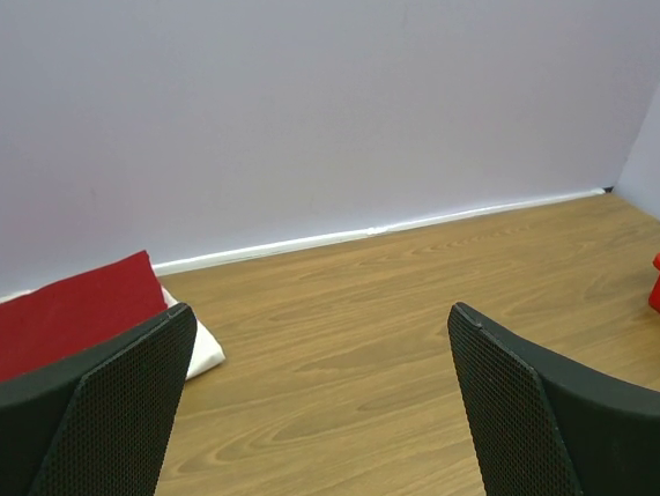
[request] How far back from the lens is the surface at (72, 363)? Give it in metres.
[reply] around 0.095 metres
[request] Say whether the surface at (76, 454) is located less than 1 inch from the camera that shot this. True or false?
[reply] false
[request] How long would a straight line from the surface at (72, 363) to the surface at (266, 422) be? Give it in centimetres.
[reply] around 40.8 centimetres
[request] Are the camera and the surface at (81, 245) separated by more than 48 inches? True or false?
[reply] false
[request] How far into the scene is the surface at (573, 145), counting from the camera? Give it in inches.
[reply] around 33.4 inches
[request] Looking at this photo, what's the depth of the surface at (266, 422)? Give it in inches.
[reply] around 18.5 inches
